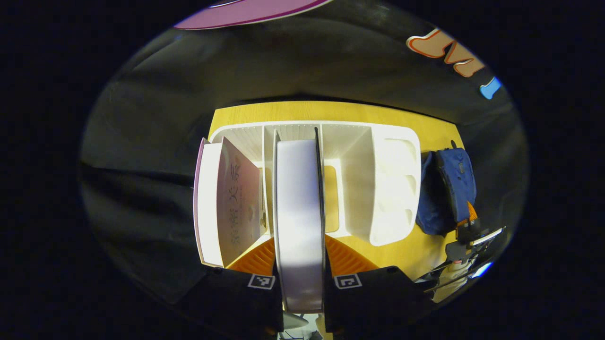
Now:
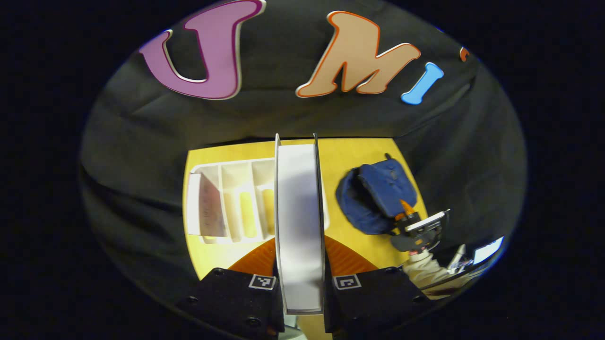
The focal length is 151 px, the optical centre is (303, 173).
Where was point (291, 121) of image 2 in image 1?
[366, 79]
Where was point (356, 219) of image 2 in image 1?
[423, 214]
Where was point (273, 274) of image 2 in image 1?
on the gripper
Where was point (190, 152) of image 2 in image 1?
[216, 111]
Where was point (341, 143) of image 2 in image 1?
[411, 118]
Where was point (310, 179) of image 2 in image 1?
moved
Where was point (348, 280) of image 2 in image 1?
on the gripper
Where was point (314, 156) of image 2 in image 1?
moved
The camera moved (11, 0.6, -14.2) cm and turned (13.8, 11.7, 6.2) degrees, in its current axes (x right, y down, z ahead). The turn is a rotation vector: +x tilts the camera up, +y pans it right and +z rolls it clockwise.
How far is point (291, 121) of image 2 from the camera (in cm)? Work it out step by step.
Same point in image 1: (366, 79)
Lens distortion: too large to triangulate
Estimated depth ≈ 48.5 cm
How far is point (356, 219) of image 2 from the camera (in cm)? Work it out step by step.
Same point in image 1: (423, 214)
Lens distortion: too large to triangulate
Estimated depth ≈ 52.4 cm
